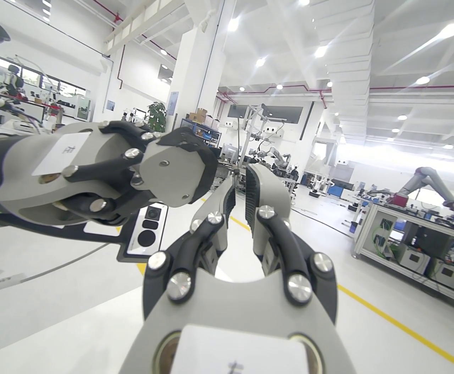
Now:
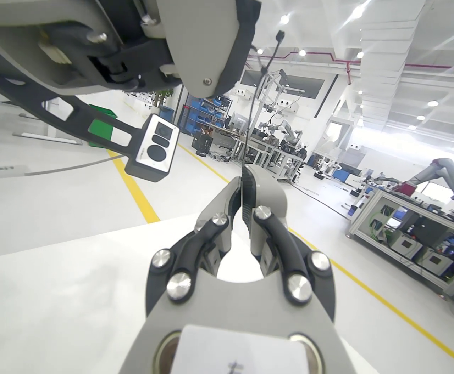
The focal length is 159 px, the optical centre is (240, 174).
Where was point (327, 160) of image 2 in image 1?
[319, 178]
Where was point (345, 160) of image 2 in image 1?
[336, 176]
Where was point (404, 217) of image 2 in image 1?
[405, 228]
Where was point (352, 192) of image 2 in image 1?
[349, 207]
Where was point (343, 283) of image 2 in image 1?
[359, 313]
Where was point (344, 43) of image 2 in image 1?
[314, 76]
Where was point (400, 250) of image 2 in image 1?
[409, 265]
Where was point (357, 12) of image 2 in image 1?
[320, 52]
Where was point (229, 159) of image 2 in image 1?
hidden
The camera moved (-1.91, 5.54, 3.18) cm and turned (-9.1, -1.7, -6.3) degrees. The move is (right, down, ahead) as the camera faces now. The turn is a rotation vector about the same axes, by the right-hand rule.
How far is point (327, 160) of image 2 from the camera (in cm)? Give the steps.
In image 1: (319, 178)
Lens distortion: small
Without the rotation = (319, 178) rotated by (9.1, 1.7, 6.3) degrees = (326, 162)
Disparity in y = 162 - 160 = 2 px, too small to triangulate
Depth by eye ~ 648.4 cm
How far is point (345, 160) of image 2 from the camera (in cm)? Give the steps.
In image 1: (336, 176)
Lens distortion: small
Without the rotation = (336, 176) rotated by (9.1, 1.7, 6.3) degrees = (344, 162)
Disparity in y = 162 - 160 = 2 px, too small to triangulate
Depth by eye ~ 624.9 cm
